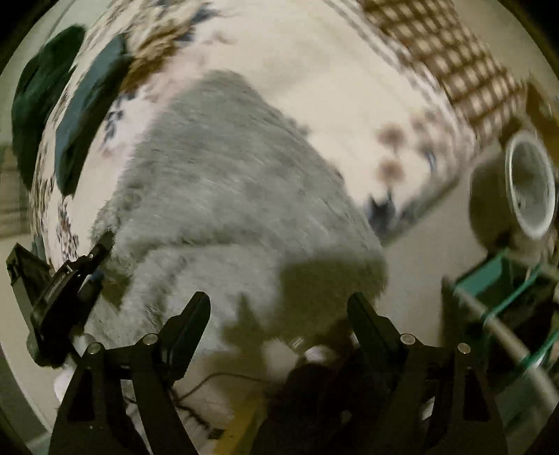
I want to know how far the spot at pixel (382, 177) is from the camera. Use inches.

It's about 7.0 inches away.

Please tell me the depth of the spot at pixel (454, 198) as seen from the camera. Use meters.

The spot at pixel (454, 198) sits about 0.558 meters away.

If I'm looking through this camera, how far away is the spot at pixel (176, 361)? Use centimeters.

7.0 centimeters, roughly.

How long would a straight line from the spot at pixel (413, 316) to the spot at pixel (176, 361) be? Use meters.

It comes to 0.848 meters.

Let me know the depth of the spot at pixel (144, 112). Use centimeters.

Looks like 19.9 centimeters.

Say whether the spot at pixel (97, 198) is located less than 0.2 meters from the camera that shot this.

no

